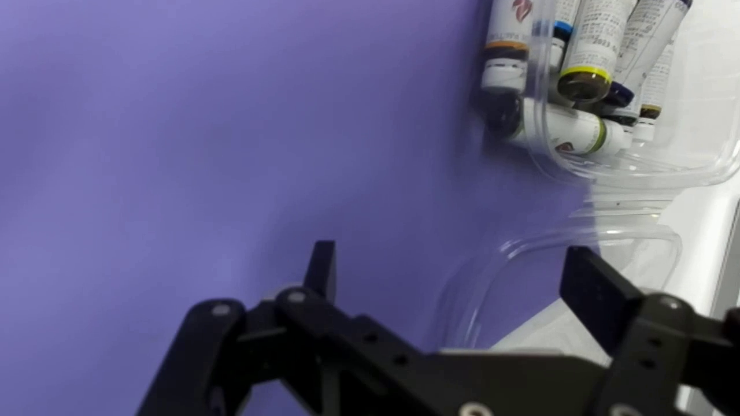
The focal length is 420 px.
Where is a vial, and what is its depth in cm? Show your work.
Location: (589, 62)
Endpoints: (570, 41), (617, 54)
Size in pixels = sqrt((617 - 570)^2 + (54 - 41)^2) = 49 px
Actual size ≈ 2.3 cm
Depth = focal length * actual size / size in pixels = 420 * 2.3 / 49 = 19.7 cm
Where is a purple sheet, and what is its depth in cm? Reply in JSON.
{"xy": [229, 130], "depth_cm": 17.6}
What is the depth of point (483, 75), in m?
0.220
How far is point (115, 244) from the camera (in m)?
0.164
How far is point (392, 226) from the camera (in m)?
0.220
